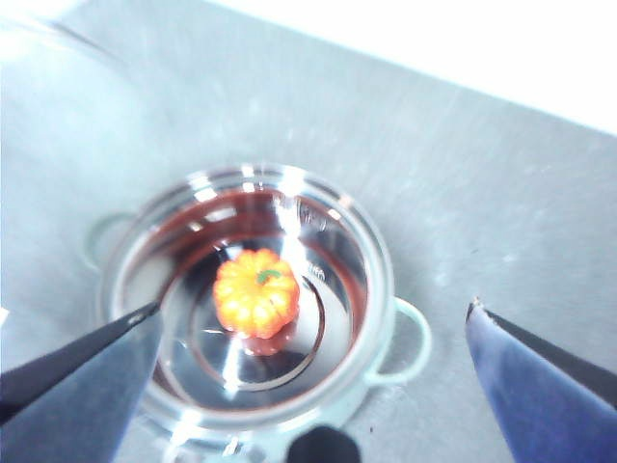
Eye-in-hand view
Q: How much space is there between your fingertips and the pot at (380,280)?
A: 22.7cm.
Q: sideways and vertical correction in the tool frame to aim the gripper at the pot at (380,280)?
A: 5.3cm to the right / 9.4cm down.
